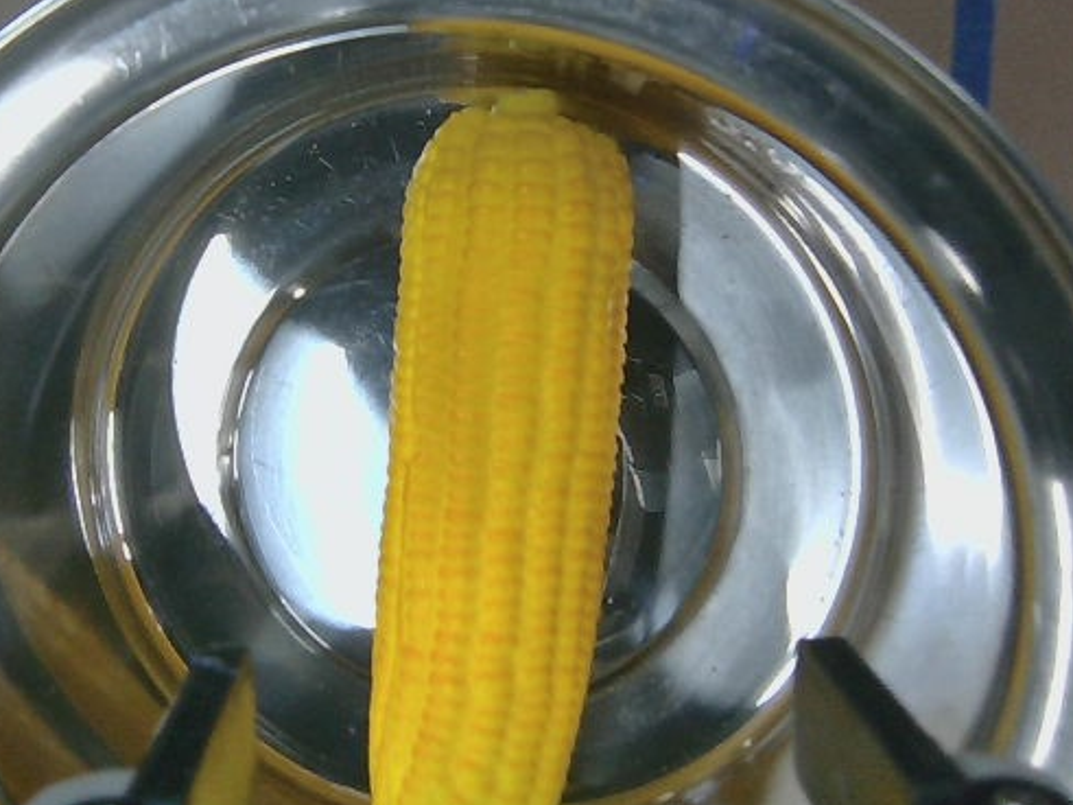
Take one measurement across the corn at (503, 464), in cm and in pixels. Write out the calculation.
Actual size ≈ 4.4 cm
Endpoints: (391, 457), (612, 472)
Apparent size = sqrt((612 - 391)^2 + (472 - 457)^2) = 222 px
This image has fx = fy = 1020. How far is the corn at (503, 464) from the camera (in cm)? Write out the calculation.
Distance = focal length * actual size / apparent size = 1020 * 4.4 / 222 = 20.2 cm
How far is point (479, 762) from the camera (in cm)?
20.2
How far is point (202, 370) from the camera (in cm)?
26.0
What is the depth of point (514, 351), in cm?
19.0
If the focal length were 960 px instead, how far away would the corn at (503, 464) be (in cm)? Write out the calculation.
Distance = focal length * actual size / apparent size = 960 * 4.4 / 222 = 19.0 cm
